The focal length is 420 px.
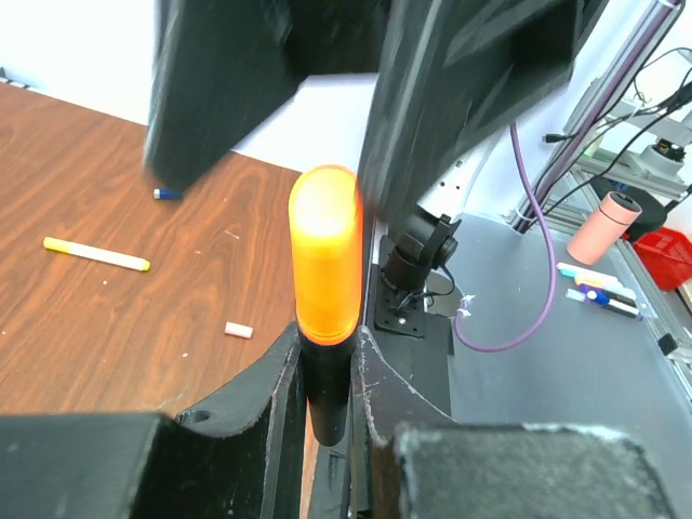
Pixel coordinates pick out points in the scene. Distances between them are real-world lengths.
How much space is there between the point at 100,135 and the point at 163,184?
2.345ft

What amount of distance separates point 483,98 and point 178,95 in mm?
83

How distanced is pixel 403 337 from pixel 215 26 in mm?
479

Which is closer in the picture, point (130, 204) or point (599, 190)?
point (130, 204)

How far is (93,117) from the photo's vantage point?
735 millimetres

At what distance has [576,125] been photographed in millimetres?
719

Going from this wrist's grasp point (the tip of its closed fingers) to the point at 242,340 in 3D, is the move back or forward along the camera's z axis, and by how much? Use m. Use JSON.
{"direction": "forward", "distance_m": 0.345}

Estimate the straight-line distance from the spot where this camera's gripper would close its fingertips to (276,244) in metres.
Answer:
0.495

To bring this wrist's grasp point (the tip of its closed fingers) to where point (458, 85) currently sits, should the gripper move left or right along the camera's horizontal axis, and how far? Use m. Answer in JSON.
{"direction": "right", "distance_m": 0.033}

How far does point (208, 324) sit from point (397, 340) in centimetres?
23.7

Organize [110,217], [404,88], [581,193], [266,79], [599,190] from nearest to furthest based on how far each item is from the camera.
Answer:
1. [404,88]
2. [266,79]
3. [110,217]
4. [581,193]
5. [599,190]

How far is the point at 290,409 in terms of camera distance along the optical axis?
4.05 inches

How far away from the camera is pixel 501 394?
53.6 centimetres

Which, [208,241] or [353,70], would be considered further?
[208,241]

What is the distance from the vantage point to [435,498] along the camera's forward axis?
0.035 meters

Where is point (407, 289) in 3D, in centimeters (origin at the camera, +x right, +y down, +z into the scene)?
(7.7, 3.7, 60.2)

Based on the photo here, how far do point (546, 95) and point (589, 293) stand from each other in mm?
717

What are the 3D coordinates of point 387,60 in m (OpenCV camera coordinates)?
(0.007, -0.039, 0.080)

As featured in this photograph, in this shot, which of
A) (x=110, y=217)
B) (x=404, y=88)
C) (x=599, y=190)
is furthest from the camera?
(x=599, y=190)

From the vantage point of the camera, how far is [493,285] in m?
0.695

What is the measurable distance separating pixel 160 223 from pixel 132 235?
1.74 inches

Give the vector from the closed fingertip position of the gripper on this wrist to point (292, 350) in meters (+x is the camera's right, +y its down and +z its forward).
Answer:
(-0.009, 0.000, -0.032)

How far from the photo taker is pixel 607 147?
51.41 inches

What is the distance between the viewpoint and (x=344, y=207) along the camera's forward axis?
0.276 ft

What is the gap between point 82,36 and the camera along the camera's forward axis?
737 mm

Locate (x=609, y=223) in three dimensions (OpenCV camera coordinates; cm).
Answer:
(47.2, -7.3, 76.9)

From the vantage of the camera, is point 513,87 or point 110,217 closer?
point 513,87
